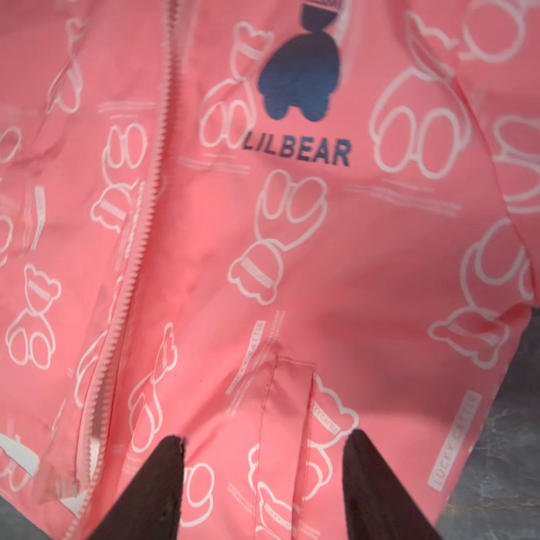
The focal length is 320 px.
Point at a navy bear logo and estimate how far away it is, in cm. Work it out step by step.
Location: (300, 76)
Opposite edges: (274, 52), (339, 79)
Span in the image = √((339 - 274)² + (79 - 52)²) = 70 px
Physical span ≈ 3.7 cm
Distance = focal length × physical span / span in the image = 320 × 3.7 / 70 = 16.9 cm
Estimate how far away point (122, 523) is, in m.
0.064
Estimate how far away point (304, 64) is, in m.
0.167
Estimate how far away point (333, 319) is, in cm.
15.8
